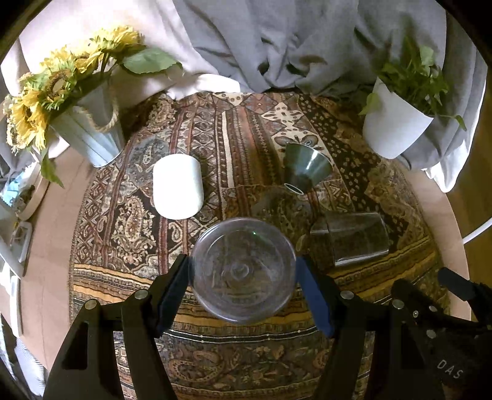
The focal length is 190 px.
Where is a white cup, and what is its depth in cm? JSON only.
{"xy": [178, 184], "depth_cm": 21.3}
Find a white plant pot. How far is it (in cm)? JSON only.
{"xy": [393, 122], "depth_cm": 24.3}
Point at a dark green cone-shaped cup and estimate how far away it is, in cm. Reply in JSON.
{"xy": [304, 169], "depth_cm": 23.7}
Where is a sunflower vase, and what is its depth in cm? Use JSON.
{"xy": [92, 135], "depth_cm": 23.7}
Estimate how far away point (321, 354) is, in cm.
16.2
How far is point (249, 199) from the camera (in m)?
0.268
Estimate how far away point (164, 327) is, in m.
0.063
